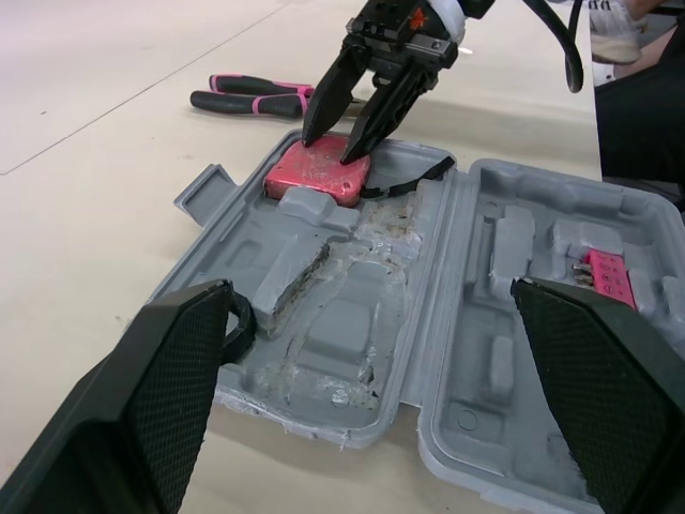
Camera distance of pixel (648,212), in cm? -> Roughly 24.6 centimetres
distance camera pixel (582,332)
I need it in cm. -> Roughly 7.4 centimetres
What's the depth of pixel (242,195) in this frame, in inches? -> Roughly 10.0 inches
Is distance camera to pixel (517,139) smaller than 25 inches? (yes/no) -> Yes
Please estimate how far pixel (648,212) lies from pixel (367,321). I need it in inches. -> Roughly 7.3 inches
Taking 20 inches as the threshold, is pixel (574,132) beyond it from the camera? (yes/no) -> No
